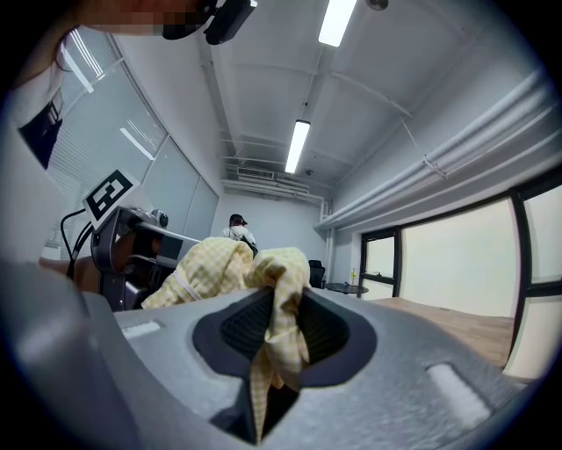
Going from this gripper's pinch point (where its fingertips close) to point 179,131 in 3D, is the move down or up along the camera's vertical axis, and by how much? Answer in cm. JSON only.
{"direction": "up", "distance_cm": 143.4}

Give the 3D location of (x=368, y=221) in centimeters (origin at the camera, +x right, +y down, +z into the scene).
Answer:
(173.3, -0.5, 243.2)

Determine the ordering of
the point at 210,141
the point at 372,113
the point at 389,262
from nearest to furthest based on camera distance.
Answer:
the point at 372,113, the point at 389,262, the point at 210,141

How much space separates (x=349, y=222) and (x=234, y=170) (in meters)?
3.496

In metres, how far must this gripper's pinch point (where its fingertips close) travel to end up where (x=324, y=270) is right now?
3.427

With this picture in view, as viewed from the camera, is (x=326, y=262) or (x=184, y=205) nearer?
(x=184, y=205)

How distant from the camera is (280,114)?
82.66 inches

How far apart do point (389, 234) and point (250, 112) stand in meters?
3.496

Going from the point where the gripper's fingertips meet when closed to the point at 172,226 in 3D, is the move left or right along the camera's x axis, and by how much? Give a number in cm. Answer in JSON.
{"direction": "left", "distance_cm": 182.0}

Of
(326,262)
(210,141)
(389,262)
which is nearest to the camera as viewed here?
(389,262)

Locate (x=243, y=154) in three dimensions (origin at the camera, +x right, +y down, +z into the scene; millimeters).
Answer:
(-1044, -1815, 3262)

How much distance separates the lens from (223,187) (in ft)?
11.949

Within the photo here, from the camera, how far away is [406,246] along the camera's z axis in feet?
5.637

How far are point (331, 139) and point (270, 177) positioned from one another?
176.3 cm

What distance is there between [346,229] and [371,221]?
0.852m

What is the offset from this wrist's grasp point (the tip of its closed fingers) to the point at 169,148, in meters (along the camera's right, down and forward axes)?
(-1.621, -1.110, 1.329)

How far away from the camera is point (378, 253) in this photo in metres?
2.344

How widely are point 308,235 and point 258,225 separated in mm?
1448

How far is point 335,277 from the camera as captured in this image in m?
3.191

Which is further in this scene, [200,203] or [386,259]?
[200,203]

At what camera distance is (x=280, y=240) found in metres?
3.637

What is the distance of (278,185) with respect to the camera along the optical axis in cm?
354.4

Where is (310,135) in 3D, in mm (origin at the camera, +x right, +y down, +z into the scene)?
(527, -1650, 2261)

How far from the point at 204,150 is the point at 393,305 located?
153.91 inches

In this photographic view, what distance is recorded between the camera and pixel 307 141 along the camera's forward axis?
95.34 inches

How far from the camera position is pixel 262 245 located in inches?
138.87

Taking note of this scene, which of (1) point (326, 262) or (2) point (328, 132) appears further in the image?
(1) point (326, 262)
